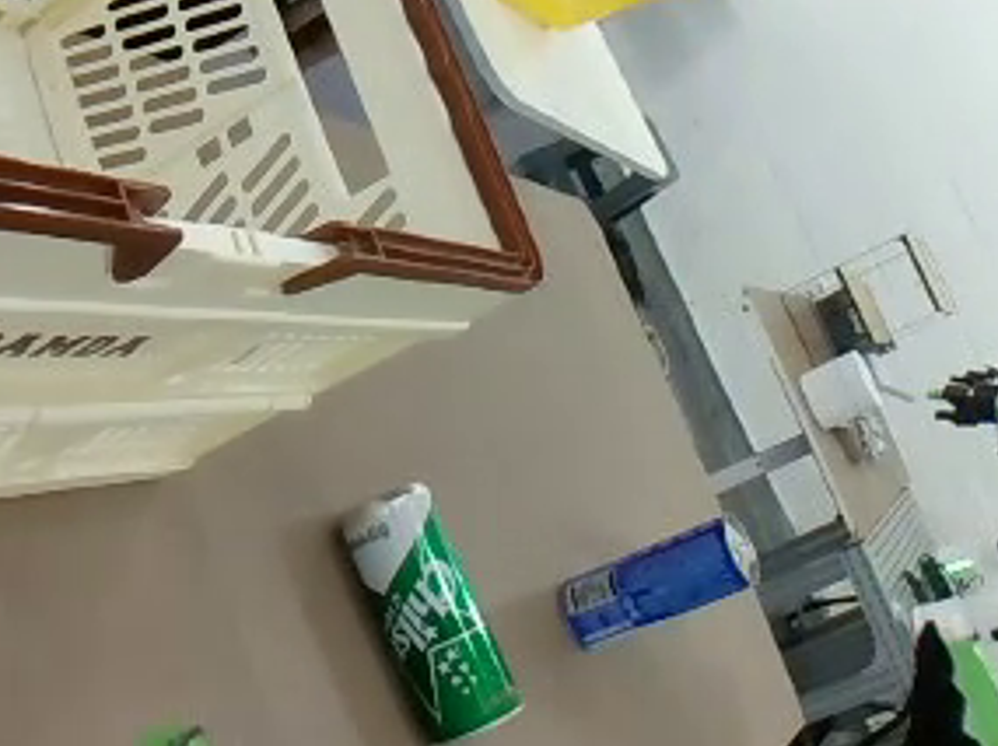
### Judging by the image, how wide do you think the green can at (453, 670) is (inches)?
approximately 1.9in

### real length of the green can at (453, 670) (inches)?
approximately 5.1in

### If you stretched a string from the green can at (453, 670) straight to the blue can at (702, 565), how long would it be (inches)?
approximately 9.6in

### Compare the blue can at (702, 565) with the green can at (453, 670): which one is closer to the camera?
the green can

